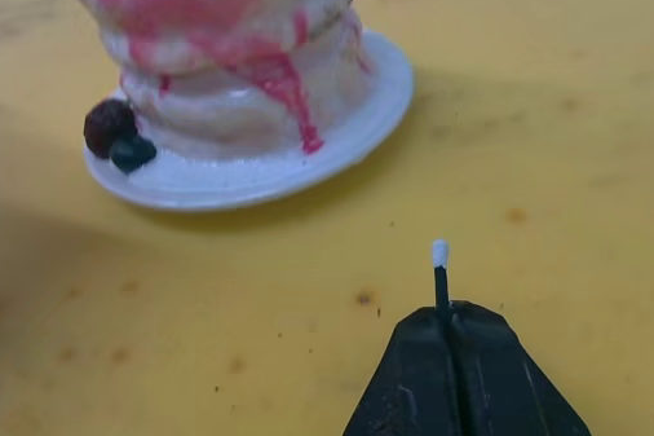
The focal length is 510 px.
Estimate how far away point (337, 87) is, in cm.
16.2
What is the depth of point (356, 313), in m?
0.13
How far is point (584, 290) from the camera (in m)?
0.13
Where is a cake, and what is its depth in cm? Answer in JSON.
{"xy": [242, 60], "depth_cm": 14.2}
